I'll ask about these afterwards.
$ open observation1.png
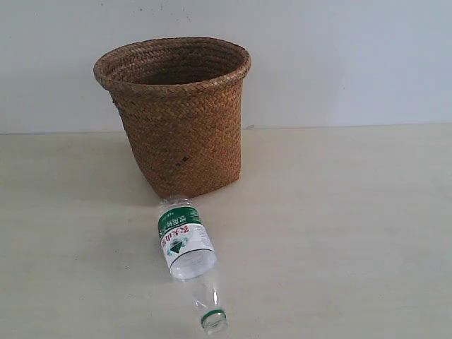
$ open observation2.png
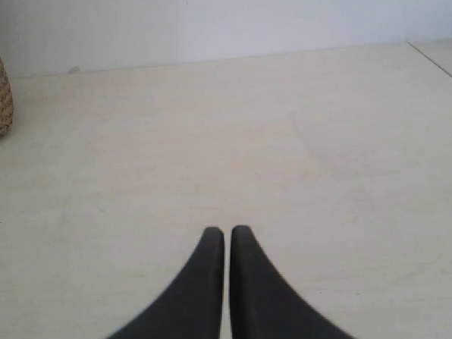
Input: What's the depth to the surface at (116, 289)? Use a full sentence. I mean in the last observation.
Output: From where the picture was taken, the surface at (116, 289) is about 31.5 centimeters away.
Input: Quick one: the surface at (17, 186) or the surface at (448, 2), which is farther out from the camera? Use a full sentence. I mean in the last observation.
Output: From the camera's viewpoint, the farther of the surface at (448, 2) and the surface at (17, 186) is the surface at (448, 2).
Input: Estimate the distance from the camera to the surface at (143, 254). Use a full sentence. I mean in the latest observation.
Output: The camera's distance to the surface at (143, 254) comes out to 34.2 centimeters.
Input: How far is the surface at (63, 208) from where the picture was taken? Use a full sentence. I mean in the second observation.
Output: The surface at (63, 208) lies at roughly 39.7 centimeters from the camera.
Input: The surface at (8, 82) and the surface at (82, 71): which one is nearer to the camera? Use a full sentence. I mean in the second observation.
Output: Between the surface at (8, 82) and the surface at (82, 71), the one closer to the camera is the surface at (8, 82).
